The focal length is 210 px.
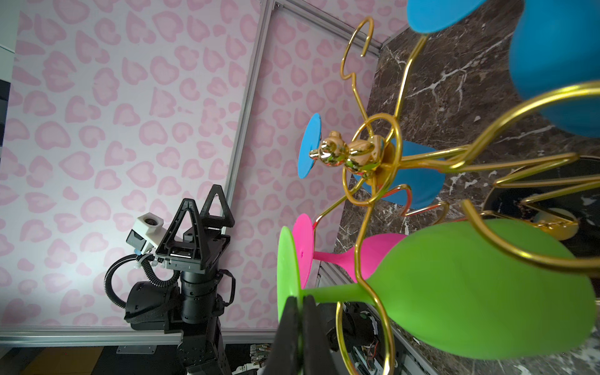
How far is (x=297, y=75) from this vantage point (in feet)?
2.319

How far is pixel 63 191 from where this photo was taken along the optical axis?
0.569m

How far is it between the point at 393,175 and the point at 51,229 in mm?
861

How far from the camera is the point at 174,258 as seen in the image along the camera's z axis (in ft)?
0.919

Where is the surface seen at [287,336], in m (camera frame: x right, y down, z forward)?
(-0.004, 0.045, 0.069)

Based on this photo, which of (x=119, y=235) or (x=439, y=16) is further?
(x=119, y=235)

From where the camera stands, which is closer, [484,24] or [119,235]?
[484,24]

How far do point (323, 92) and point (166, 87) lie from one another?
49.2 cm

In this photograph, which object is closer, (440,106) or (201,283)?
(201,283)

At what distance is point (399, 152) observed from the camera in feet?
0.432

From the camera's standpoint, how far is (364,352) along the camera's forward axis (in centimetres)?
49.1

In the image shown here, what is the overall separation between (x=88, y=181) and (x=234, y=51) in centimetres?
54.2

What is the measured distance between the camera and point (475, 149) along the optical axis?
0.271 feet

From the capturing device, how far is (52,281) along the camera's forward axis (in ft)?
1.915

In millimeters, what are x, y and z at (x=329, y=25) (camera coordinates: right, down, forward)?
(101, -498, 684)

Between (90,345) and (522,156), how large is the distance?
107.6cm

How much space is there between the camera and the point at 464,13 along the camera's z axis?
92mm
